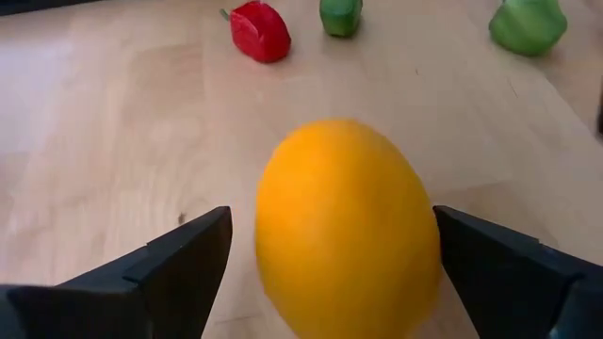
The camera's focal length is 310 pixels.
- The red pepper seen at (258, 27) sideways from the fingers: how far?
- Left by 3.5 centimetres
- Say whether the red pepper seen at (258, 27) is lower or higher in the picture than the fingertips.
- Higher
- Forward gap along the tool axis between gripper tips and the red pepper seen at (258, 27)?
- 8.2 centimetres
